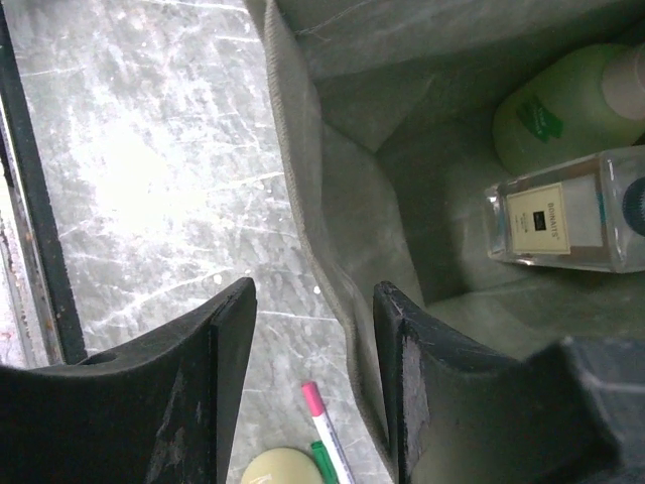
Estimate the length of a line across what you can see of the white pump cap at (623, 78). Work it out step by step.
Actual size ≈ 3.8 cm
Edges: (623, 53), (623, 116)
Size in the image = 116 − 53 = 63 px
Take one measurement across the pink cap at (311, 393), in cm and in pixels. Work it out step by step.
Actual size ≈ 3.3 cm
Edges: (307, 382), (319, 415)
Size in the image = √((319 − 307)² + (415 − 382)²) = 35 px
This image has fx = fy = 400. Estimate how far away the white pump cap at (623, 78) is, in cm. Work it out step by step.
Depth = focal length × actual size / size in the image = 400 × 3.8 / 63 = 24.1 cm
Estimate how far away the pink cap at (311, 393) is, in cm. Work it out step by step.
Depth = focal length × actual size / size in the image = 400 × 3.3 / 35 = 37.7 cm
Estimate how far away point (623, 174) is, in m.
0.231
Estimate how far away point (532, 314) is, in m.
0.320
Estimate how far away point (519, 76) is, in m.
0.324
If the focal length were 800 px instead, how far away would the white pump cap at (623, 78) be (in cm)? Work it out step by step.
Depth = focal length × actual size / size in the image = 800 × 3.8 / 63 = 48.3 cm
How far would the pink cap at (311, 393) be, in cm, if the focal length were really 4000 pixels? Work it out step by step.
Depth = focal length × actual size / size in the image = 4000 × 3.3 / 35 = 377.1 cm
